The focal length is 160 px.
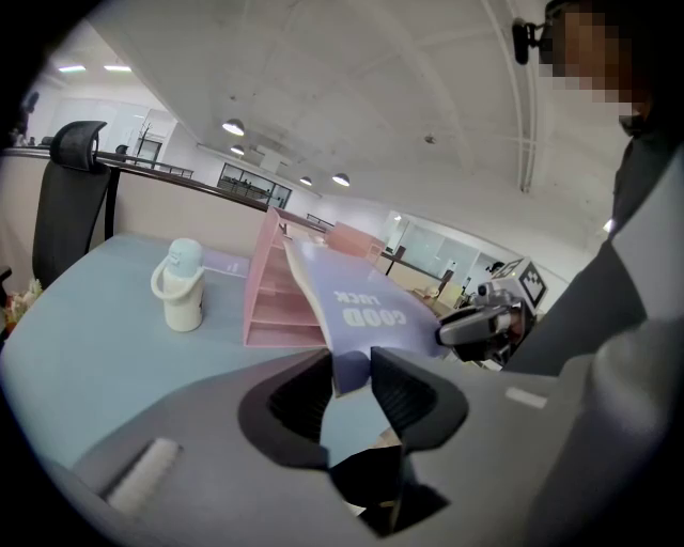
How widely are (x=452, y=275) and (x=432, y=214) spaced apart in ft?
5.265

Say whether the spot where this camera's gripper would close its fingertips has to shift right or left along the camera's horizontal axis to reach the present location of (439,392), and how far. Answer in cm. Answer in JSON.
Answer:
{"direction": "right", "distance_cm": 2.9}

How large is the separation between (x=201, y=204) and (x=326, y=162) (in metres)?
5.985

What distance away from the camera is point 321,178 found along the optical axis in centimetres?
600.1

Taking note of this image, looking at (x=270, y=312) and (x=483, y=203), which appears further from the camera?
(x=483, y=203)

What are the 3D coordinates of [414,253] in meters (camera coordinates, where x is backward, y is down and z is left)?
(-5.379, -0.594, -2.468)

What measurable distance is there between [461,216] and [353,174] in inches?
155.70

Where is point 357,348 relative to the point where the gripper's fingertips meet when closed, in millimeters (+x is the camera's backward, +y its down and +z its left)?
(-6, 7, -2)

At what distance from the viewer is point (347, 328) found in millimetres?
122

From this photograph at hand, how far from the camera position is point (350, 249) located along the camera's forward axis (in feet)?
1.524

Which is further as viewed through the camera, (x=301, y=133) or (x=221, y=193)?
(x=301, y=133)

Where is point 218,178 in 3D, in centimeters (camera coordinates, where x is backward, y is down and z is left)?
(-512.4, -383.2, 524.5)

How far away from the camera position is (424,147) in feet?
9.579

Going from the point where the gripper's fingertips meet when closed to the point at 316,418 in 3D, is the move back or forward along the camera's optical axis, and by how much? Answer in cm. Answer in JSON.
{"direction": "back", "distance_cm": 2.8}

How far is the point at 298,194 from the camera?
609.9 cm

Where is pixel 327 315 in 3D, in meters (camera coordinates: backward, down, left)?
(-0.123, 0.036, 0.013)

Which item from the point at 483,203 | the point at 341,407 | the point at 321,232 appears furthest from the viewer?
the point at 483,203

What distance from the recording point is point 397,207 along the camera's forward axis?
426.7cm

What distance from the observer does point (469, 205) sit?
9.684 ft

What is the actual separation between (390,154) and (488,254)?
4279 millimetres

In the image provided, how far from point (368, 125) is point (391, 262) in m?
3.608

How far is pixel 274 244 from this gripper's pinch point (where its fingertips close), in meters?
0.207

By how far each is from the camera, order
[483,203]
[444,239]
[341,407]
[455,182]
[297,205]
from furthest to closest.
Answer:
[297,205] > [444,239] > [455,182] > [483,203] > [341,407]

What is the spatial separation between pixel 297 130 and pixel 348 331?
18.878 feet

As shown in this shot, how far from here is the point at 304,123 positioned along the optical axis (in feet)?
11.106

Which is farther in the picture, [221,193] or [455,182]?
[455,182]

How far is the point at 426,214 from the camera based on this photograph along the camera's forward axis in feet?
12.092
